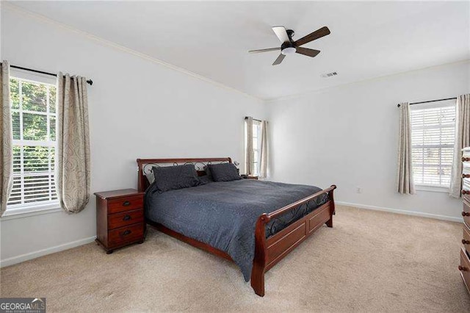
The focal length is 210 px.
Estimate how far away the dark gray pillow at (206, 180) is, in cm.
402.5
